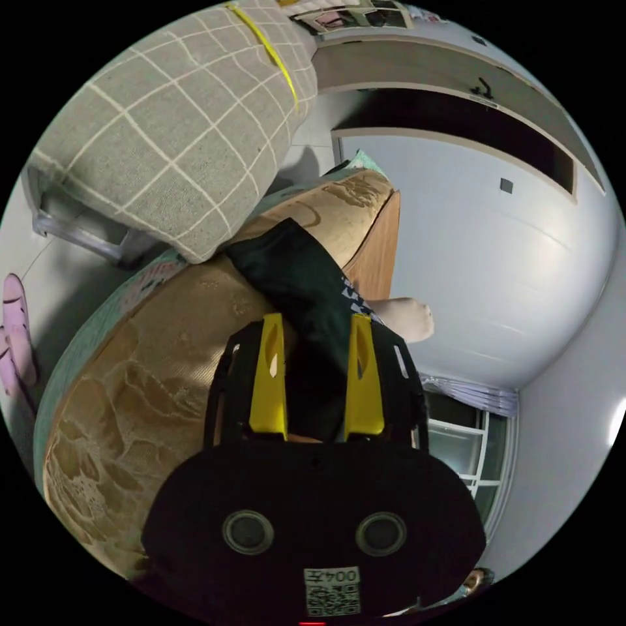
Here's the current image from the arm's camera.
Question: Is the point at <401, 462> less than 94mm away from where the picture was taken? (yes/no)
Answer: Yes

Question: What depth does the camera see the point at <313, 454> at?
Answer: Depth: 48mm.

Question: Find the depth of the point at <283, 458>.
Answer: The point at <283, 458> sits about 46mm away.

